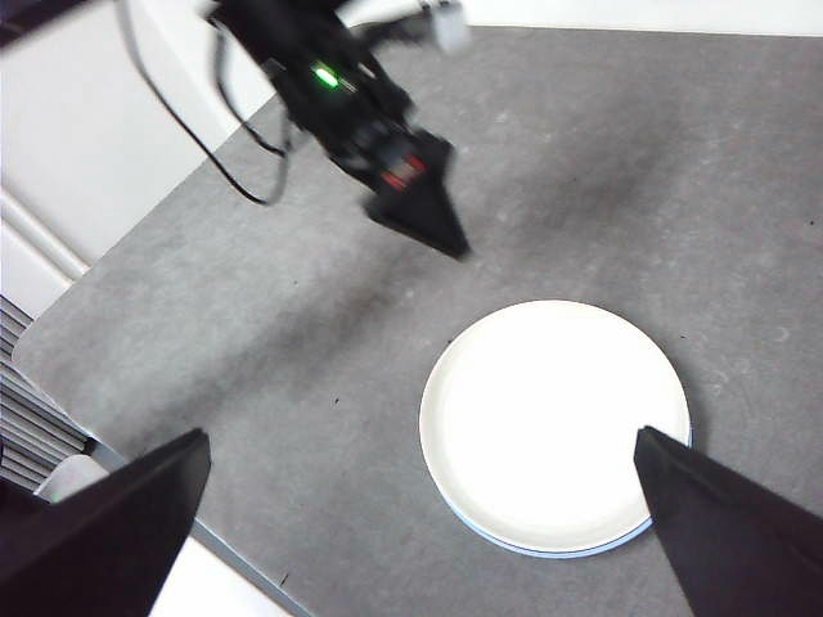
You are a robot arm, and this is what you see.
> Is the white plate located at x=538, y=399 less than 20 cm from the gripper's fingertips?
No.
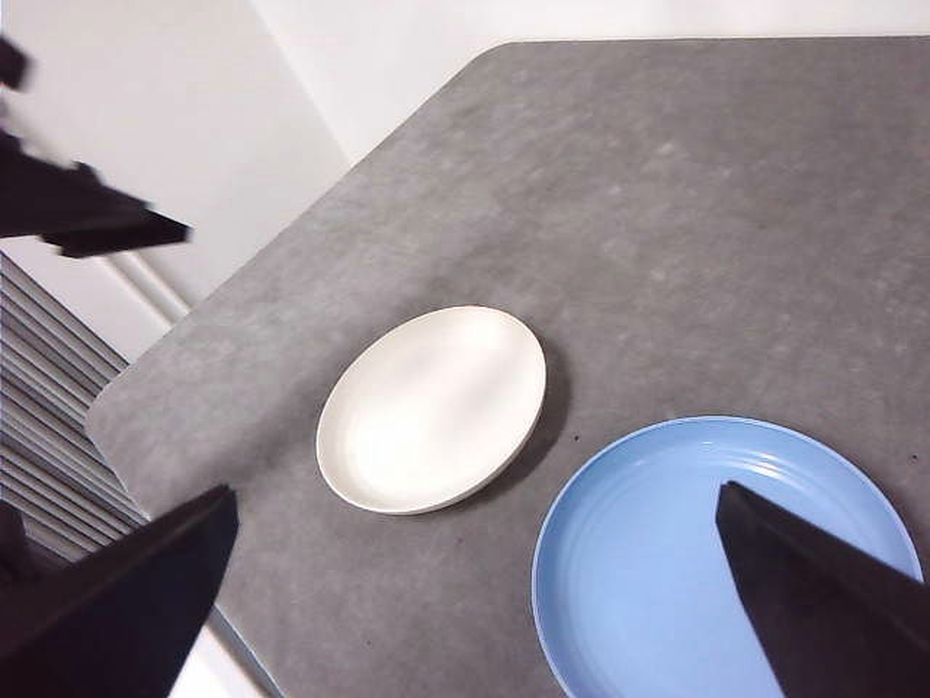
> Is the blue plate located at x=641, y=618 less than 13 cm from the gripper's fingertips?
No.
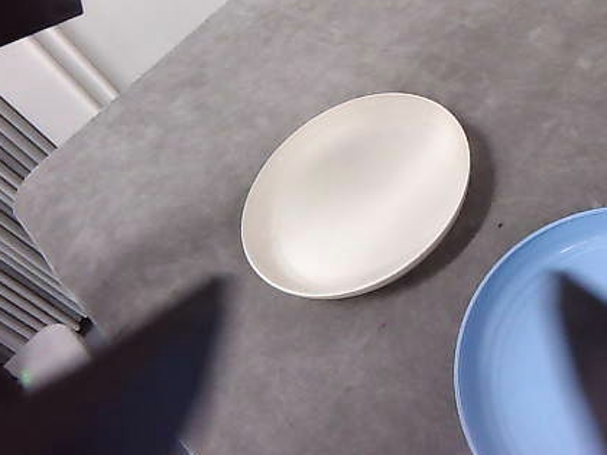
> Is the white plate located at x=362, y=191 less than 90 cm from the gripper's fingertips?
Yes.
